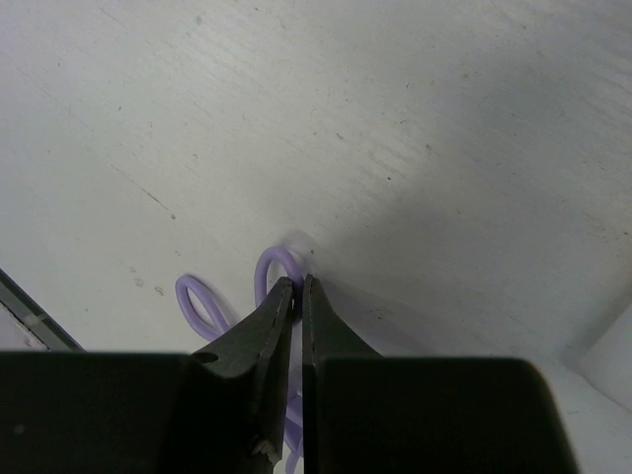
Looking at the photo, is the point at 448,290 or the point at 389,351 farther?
the point at 389,351

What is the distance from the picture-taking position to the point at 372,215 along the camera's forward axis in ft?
0.43

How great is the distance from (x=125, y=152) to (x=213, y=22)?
0.253ft

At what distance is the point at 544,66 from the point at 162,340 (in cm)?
21.6

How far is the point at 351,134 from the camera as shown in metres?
0.12

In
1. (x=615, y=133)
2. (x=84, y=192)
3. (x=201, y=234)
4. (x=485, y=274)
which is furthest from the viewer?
(x=84, y=192)

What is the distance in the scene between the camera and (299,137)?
13.4 cm

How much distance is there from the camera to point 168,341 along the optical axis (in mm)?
219

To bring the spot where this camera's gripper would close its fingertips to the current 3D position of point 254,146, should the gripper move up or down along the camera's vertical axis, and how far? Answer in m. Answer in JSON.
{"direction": "up", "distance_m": 0.052}

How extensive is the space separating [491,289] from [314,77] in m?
0.09

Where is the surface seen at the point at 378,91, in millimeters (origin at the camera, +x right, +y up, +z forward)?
(19, 46, 116)

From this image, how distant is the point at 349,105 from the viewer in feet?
0.40

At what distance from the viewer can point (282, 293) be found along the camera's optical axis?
0.12 metres

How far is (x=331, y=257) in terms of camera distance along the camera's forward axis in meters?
0.15

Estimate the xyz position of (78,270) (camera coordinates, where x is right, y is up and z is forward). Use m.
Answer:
(-0.147, -0.017, 0.236)

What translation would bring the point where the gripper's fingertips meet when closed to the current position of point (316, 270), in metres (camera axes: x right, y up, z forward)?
(0.006, 0.006, 0.002)

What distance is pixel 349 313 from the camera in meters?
0.15

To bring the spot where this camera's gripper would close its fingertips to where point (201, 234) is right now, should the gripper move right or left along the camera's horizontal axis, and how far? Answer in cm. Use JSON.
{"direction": "left", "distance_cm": 4.5}

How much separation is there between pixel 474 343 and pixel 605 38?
0.306 ft

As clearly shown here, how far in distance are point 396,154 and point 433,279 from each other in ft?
0.14

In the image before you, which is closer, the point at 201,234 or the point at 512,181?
the point at 512,181

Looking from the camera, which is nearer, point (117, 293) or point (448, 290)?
point (448, 290)

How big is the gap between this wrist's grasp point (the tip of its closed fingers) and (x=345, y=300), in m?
0.02

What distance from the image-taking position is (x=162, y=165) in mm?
170

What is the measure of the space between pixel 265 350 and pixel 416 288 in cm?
7.1

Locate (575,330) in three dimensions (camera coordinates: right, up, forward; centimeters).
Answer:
(7.8, -2.6, 11.5)

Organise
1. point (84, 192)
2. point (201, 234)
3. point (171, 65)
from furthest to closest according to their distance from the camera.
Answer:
point (84, 192) > point (201, 234) > point (171, 65)
